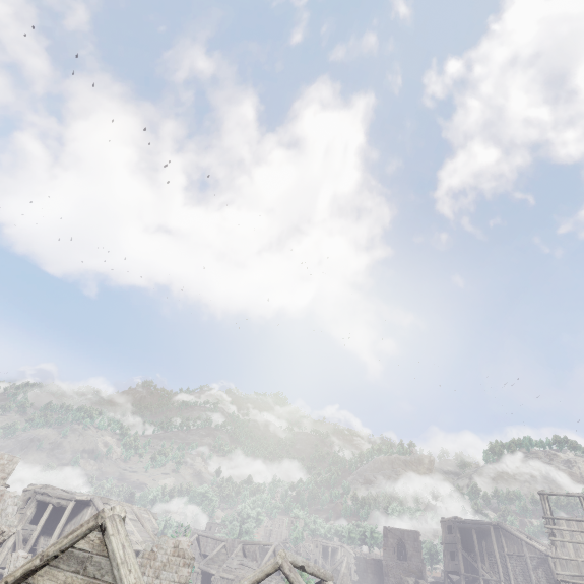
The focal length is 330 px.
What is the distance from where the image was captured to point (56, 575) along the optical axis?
6996 millimetres

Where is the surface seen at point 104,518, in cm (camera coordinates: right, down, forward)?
(-421, 511, 745)

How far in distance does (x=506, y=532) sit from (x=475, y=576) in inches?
257

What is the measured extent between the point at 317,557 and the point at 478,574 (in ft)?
158

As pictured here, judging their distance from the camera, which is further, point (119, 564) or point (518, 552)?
point (518, 552)

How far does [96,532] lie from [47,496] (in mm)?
31738

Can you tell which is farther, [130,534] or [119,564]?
[130,534]

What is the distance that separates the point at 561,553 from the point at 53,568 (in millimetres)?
32937

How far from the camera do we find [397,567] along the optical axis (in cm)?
5259

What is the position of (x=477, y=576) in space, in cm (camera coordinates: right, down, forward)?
(2257, 3444, 3923)

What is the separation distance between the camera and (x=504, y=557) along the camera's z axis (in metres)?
40.0

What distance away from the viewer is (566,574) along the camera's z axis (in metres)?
23.0

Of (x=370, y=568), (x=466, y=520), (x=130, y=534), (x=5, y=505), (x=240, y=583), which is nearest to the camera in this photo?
(x=240, y=583)

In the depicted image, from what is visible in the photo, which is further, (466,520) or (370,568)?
(370,568)

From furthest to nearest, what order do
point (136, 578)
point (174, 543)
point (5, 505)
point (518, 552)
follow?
point (518, 552)
point (5, 505)
point (174, 543)
point (136, 578)

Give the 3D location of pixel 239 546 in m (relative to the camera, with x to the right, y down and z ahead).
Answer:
(-6.76, 33.16, 42.69)

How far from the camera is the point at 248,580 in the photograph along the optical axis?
43.8 ft

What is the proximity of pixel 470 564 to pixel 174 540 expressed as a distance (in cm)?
4503

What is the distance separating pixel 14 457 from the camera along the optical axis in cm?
2189

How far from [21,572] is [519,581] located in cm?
5263

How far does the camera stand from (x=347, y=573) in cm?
3821

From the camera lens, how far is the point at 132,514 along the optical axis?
32.6 m

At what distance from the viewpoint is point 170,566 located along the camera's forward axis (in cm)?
1603
